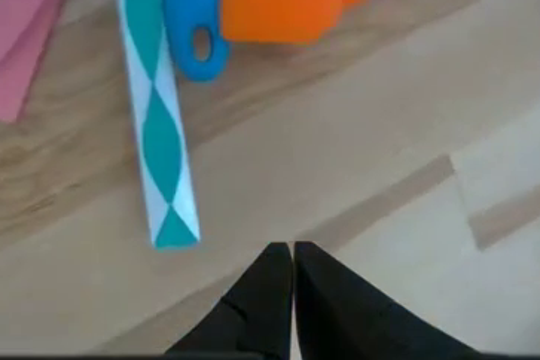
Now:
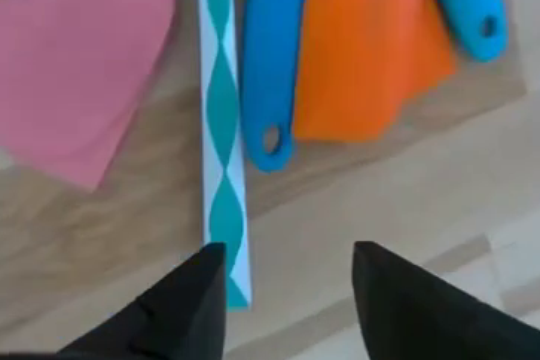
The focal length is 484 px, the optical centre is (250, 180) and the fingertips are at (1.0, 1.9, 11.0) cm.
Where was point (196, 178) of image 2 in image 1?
[126, 102]
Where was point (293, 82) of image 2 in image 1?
out of view
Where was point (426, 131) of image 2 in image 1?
[375, 43]
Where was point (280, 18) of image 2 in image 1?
out of view
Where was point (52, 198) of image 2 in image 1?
out of view
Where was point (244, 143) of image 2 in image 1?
[172, 53]
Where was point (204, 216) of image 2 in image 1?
[138, 142]
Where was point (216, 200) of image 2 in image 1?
[147, 120]
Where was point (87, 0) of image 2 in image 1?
out of view
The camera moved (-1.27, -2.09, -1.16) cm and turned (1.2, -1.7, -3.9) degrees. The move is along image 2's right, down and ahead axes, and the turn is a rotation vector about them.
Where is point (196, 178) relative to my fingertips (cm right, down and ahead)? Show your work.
In image 1: (126, 102)
Lens distortion: small
Without the rotation = (126, 102) rotated by (-1.2, 1.7, 3.9) degrees = (147, 105)
Parallax in y = 105 - 178 = -73 px
Pixels from centre = 105 - 180 = -75 px
Depth = (focal length × move down - pixels from centre × move ahead) / parallax = (484 × (-2.09) - (-75) × (-1.16)) / (-73) = (-1011.56 - 87) / (-73) = -1098.56 / (-73) = 15.0 cm
Right of the camera = (x - centre x) × depth / focal length = (196 - 250) × 15.0 / 484 = -1.7 cm
Down from the camera = (y - centre y) × depth / focal length = (178 - 180) × 15.0 / 484 = -0.1 cm
Offset = (right, down, depth) - fingertips = (-1.7, -0.1, 15.0) - (1.0, 1.9, 11.0) = (-2.7, -2.0, 4.0) cm
Between the fingers? no
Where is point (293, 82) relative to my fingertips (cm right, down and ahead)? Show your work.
In image 1: out of view, so can't triangulate
Estimated depth ≈ 12.9 cm
Right of the camera = (x - centre x) × depth / focal length = (293 - 250) × 12.9 / 484 = 1.1 cm
Down from the camera = (y - centre y) × depth / focal length = (82 - 180) × 12.9 / 484 = -2.6 cm
Offset = (right, down, depth) - fingertips = (1.1, -2.6, 12.9) - (1.0, 1.9, 11.0) = (0.1, -4.5, 1.9) cm
Between the fingers? no
